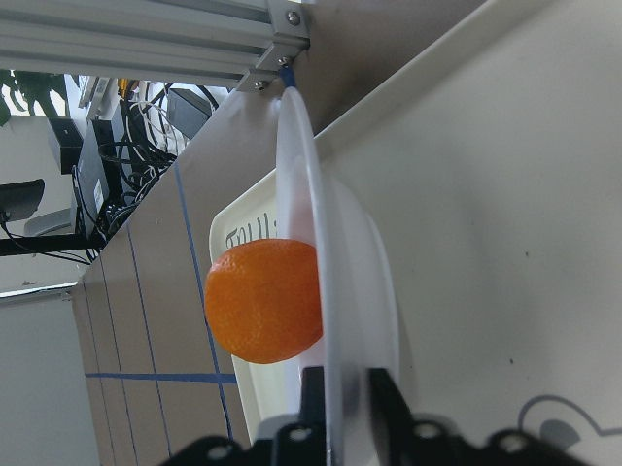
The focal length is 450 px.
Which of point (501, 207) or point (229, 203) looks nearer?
point (501, 207)

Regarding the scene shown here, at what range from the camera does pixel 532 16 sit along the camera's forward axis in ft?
0.56

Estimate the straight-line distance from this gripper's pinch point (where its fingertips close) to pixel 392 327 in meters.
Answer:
0.04

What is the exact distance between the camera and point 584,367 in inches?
6.63

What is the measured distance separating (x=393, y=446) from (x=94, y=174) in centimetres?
93.3

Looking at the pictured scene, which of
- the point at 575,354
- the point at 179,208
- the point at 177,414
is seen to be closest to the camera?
the point at 575,354

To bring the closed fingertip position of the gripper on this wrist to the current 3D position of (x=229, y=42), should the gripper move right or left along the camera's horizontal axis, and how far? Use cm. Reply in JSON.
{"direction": "left", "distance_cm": 6.0}

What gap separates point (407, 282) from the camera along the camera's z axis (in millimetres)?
235

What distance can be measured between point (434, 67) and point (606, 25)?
6.8 centimetres

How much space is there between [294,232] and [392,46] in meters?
0.11

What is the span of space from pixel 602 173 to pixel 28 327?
4.430 feet

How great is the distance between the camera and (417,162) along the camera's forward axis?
0.22 meters

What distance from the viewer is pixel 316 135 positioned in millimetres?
286

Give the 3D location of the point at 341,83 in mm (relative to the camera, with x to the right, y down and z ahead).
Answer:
(17, -87, 261)

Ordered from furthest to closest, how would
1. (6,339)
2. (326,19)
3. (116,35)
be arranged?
(6,339)
(326,19)
(116,35)

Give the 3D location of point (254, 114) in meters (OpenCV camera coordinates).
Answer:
(-0.045, -0.091, 0.345)

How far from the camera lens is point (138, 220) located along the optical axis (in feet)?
2.09

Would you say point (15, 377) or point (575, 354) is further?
point (15, 377)

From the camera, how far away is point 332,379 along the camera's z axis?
13.1 centimetres

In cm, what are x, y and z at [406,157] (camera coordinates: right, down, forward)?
(4.7, -3.8, 22.7)

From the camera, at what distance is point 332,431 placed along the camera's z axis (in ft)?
0.40

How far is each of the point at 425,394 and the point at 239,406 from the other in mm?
248

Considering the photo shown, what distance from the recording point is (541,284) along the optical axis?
0.585 ft

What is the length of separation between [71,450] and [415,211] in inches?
52.30

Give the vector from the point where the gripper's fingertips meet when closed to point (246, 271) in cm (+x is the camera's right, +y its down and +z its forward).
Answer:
(-4.1, -4.1, 3.6)

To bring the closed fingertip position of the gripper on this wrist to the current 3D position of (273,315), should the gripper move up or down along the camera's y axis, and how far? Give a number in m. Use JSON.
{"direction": "up", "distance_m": 0.023}

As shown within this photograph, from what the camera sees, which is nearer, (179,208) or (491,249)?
(491,249)
